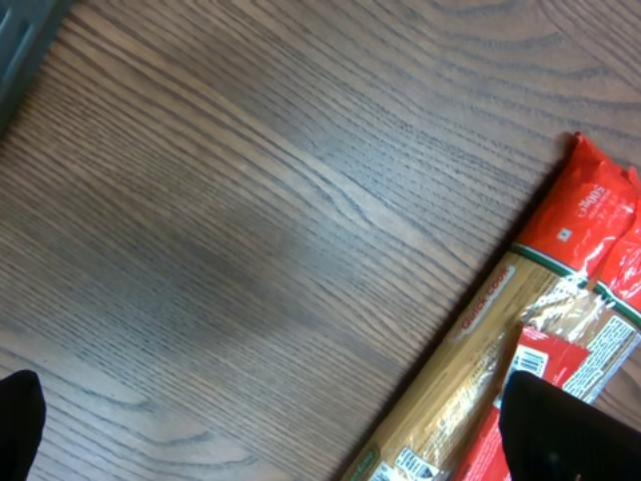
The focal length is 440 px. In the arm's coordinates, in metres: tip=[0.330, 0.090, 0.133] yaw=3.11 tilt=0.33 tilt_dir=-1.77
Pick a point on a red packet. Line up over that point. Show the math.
Red packet: pixel (548, 356)
Going straight down, the gripper lands at: (249, 268)
Error right in the image ≈ 0.142 m
Error up in the image ≈ -0.034 m
Image right, in the arm's axes = (cos(yaw), sin(yaw)) = (cos(3.11), sin(3.11)) = (-1.000, 0.032)
Image up, in the arm's axes = (-sin(yaw), cos(yaw)) = (-0.032, -1.000)
Move = error right * image right + error up * image up = 0.142 * (-1.000, 0.032) + (-0.034) * (-0.032, -1.000) = (-0.141, 0.039) m
Target = tip + move = (0.330, 0.090) + (-0.141, 0.039) = (0.189, 0.129) m
Distance to move = sqrt((-0.141)^2 + 0.039^2) = 0.146 m
Lined up to begin with (within 0.02 m)? 0.146 >= 0.02, so no
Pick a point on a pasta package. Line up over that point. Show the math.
Pasta package: pixel (592, 269)
Going straight down, the gripper lands at: (249, 268)
Error right in the image ≈ 0.165 m
Error up in the image ≈ 0.007 m
Image right, in the arm's axes = (cos(yaw), sin(yaw)) = (cos(3.11), sin(3.11)) = (-1.000, 0.032)
Image up, in the arm's axes = (-sin(yaw), cos(yaw)) = (-0.032, -1.000)
Move = error right * image right + error up * image up = 0.165 * (-1.000, 0.032) + 0.007 * (-0.032, -1.000) = (-0.165, -0.002) m
Target = tip + move = (0.330, 0.090) + (-0.165, -0.002) = (0.165, 0.088) m
Distance to move = sqrt((-0.165)^2 + (-0.002)^2) = 0.165 m
Lined up to begin with (within 0.02 m)? 0.165 >= 0.02, so no
